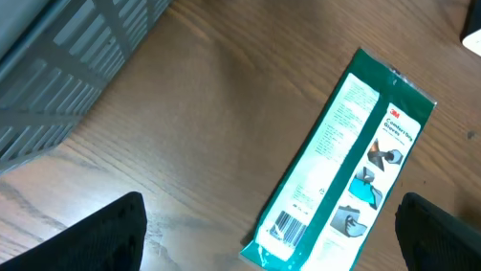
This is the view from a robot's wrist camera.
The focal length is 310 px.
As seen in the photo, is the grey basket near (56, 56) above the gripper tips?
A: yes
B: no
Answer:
A
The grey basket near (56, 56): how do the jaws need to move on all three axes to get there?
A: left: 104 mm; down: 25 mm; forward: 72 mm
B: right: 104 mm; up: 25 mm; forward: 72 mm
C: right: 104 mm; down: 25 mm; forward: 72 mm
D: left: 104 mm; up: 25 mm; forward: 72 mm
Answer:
D
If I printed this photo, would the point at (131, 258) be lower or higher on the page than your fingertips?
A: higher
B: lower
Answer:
B
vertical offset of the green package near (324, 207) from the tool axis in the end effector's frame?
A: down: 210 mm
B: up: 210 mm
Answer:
A
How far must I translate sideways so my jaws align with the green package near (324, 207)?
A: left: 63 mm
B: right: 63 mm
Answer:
B
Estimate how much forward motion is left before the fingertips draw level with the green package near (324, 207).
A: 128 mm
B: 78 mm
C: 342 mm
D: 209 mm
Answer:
D
